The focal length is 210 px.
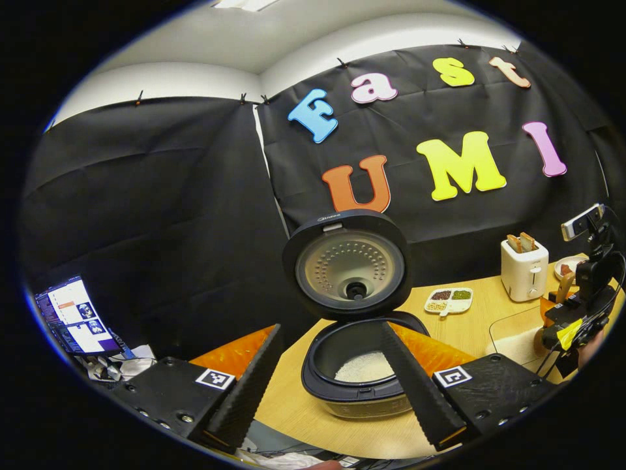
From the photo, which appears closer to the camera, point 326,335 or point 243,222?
point 326,335

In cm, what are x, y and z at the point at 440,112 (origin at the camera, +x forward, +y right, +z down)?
(62.3, 53.1, -61.1)

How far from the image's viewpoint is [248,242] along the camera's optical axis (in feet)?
3.114

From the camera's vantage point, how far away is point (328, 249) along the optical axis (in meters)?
0.344

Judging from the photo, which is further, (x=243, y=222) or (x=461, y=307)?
(x=243, y=222)

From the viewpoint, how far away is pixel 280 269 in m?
1.041

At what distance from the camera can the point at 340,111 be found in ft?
2.832

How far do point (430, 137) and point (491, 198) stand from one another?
379 mm

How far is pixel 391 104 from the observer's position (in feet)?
2.384

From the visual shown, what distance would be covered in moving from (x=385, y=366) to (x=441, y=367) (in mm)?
346

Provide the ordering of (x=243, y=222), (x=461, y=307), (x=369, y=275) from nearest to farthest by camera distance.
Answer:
(x=369, y=275)
(x=461, y=307)
(x=243, y=222)

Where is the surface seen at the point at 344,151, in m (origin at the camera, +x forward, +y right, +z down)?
(0.885, 0.138, -0.442)

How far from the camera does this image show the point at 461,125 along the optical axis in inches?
23.14

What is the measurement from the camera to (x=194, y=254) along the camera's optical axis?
77.2 cm

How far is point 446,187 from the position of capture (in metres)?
0.672

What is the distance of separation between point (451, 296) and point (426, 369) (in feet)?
1.993

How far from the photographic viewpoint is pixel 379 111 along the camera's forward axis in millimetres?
763

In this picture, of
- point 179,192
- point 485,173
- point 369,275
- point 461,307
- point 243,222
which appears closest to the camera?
point 369,275

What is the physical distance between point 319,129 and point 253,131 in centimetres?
39.8

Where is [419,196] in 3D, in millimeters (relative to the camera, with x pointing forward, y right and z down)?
(734, 419, -174)

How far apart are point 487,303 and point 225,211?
1.066 m

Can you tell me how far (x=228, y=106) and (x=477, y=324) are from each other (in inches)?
60.31

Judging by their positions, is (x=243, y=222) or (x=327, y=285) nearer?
(x=327, y=285)
